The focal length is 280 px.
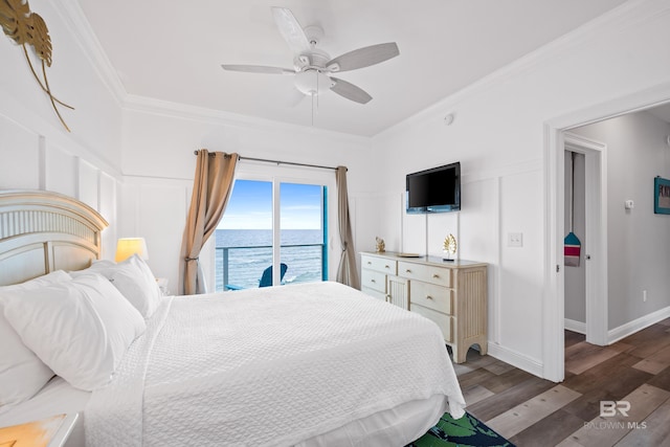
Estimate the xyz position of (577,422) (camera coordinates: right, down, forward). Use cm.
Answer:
(160, 132, 186)

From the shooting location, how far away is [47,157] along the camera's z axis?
1585 mm

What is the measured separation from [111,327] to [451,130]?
11.4ft

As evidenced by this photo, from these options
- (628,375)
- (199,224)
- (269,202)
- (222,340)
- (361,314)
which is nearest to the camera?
(222,340)

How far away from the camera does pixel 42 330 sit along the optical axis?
101 centimetres

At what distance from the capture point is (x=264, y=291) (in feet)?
8.26

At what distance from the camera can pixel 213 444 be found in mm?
1118

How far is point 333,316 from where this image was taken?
183 cm

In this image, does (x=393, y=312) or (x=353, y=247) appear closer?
(x=393, y=312)

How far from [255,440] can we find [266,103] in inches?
126

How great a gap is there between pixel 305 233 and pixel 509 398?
3.08 m

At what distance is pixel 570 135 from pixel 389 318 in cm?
263

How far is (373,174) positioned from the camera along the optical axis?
15.5 ft

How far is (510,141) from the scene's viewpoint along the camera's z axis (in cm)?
270

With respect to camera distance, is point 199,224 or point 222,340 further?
point 199,224

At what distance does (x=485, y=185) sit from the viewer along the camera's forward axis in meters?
2.92

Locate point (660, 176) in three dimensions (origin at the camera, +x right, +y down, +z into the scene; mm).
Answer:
(4109, -596, 3547)

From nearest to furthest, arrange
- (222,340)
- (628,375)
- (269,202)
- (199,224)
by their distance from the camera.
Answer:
(222,340) < (628,375) < (199,224) < (269,202)

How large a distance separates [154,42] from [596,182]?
4400 millimetres

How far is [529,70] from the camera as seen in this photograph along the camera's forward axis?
250 centimetres

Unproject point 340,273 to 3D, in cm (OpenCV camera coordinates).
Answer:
(9, 77, 430)

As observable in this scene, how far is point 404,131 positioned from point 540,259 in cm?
240

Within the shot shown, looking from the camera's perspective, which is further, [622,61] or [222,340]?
[622,61]
